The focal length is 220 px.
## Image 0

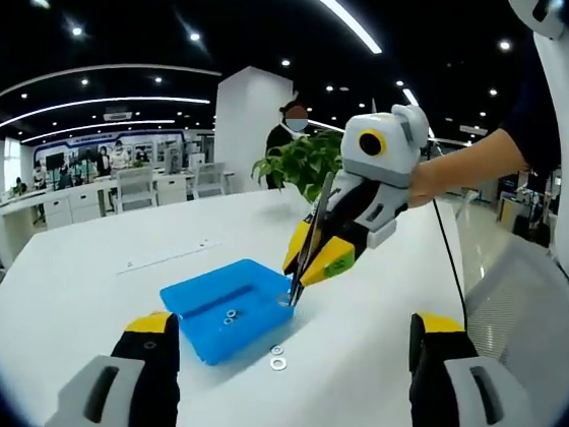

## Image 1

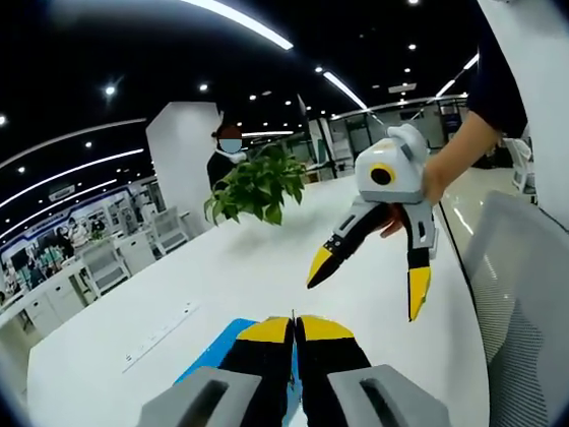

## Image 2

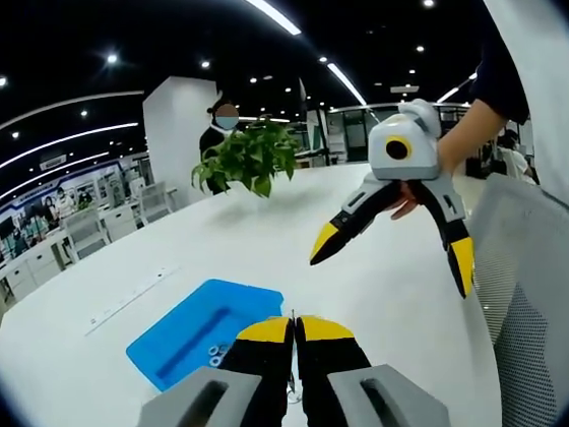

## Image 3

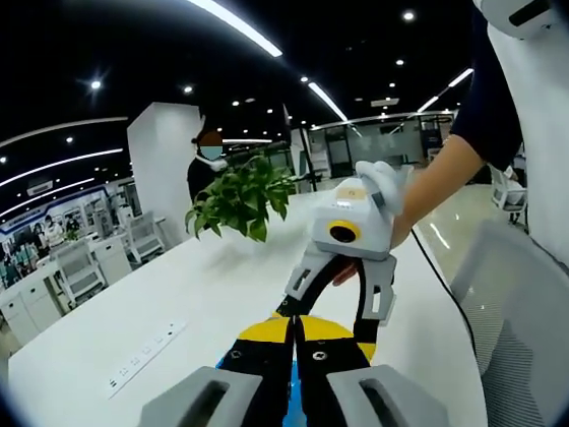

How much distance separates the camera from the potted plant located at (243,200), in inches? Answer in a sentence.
The camera is 25.8 inches from the potted plant located at (243,200).
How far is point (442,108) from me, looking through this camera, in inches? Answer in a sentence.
The depth is 176.9 inches.
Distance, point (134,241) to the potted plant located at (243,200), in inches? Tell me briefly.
roughly 95.0 inches
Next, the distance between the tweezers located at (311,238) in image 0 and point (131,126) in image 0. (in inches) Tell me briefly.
Looks like 259.5 inches.
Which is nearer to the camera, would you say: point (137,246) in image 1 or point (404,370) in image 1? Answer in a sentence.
Point (404,370) in image 1 is closer to the camera.
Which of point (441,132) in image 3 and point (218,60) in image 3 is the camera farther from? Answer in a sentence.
It's point (441,132) in image 3.
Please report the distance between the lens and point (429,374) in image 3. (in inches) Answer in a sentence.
It's about 7.1 inches away.
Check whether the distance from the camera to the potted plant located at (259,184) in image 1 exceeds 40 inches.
No.
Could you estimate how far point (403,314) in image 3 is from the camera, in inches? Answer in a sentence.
It's about 12.5 inches away.
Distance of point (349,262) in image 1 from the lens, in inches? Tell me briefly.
Roughly 19.1 inches from the viewpoint.
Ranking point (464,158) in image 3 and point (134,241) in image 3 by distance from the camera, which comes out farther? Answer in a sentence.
Point (134,241) in image 3 is more distant.
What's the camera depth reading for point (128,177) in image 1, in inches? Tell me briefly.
Approximately 187.5 inches.
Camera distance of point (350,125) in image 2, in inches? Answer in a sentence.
It's 215.6 inches away.
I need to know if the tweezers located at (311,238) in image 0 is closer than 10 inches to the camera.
Yes.
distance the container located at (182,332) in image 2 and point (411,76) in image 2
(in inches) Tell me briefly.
Around 244.0 inches.
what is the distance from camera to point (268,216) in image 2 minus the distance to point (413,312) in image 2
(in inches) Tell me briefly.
By about 19.7 inches.
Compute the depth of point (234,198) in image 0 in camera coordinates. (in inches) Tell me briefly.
Looks like 45.2 inches.
